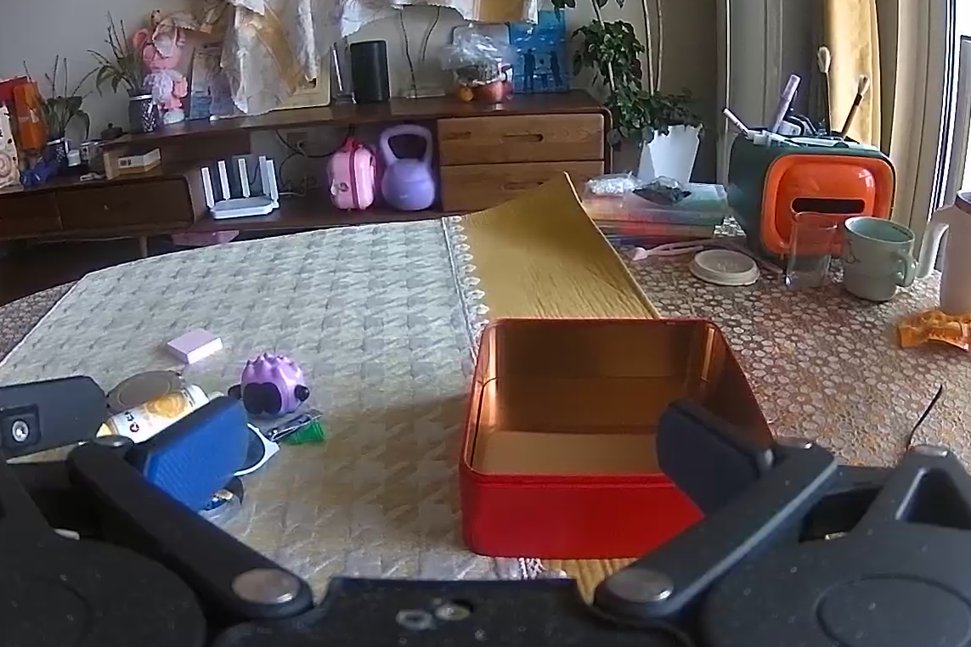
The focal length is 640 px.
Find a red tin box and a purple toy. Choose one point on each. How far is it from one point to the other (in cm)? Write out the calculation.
Red tin box: pixel (545, 388), depth ≈ 48.7 cm
Purple toy: pixel (272, 388), depth ≈ 45.8 cm
Difference across the image ≈ 20.9 cm
Depth difference = 48.7 − 45.8 = 2.9 cm
Total distance = √(difference across the image² + depth difference²) = √(20.9² + 2.9²) = 21.1 cm
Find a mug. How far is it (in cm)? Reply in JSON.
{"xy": [876, 254], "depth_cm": 56.6}
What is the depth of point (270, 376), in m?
0.46
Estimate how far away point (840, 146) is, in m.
0.63
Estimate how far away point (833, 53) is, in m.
1.43
